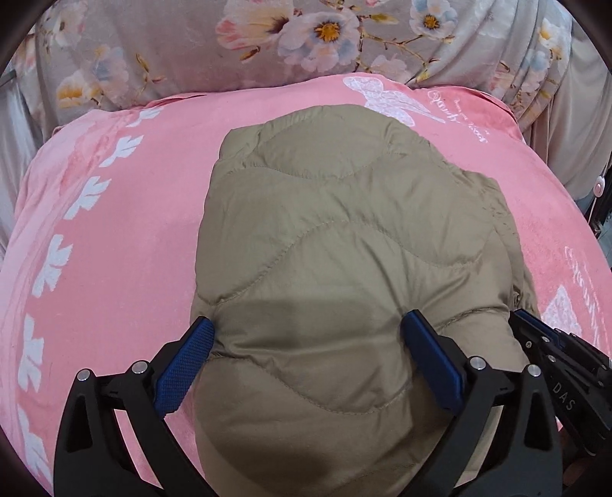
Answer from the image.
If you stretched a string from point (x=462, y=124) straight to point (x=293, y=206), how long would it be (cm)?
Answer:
About 55.6 cm
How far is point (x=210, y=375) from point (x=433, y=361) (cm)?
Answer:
About 10.0 cm
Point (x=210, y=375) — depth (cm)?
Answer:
About 9.5 cm
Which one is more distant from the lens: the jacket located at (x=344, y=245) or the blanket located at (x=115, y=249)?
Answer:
The blanket
